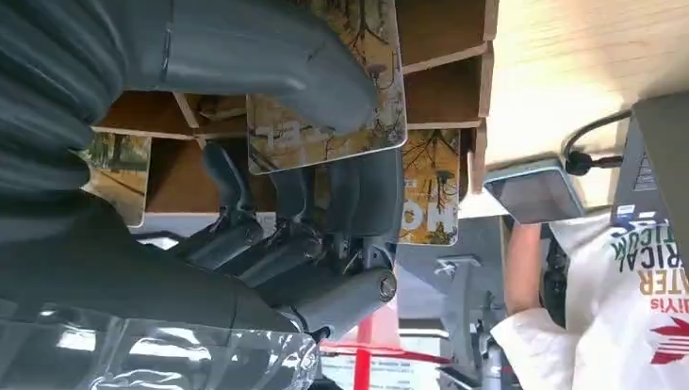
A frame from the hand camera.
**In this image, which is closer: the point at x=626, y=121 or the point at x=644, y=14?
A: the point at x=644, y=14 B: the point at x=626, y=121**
A

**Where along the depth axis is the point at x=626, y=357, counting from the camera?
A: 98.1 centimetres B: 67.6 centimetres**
B

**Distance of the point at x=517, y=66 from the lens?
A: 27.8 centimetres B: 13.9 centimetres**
A

